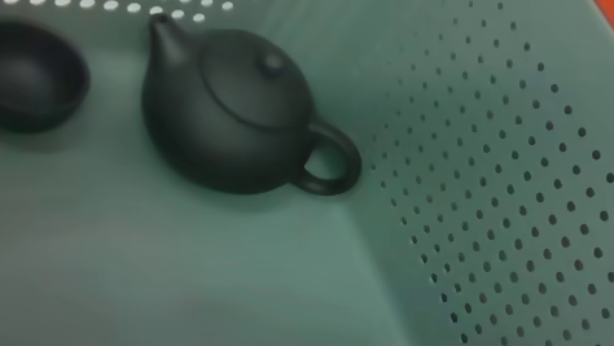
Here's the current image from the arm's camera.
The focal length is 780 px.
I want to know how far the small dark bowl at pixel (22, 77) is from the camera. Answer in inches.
It's roughly 12.4in from the lens.
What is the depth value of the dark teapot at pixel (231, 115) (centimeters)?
That's 32.8cm.
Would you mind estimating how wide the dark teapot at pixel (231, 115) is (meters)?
It measures about 0.090m.
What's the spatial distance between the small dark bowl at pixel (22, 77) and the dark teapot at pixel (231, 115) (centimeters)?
approx 8.3cm
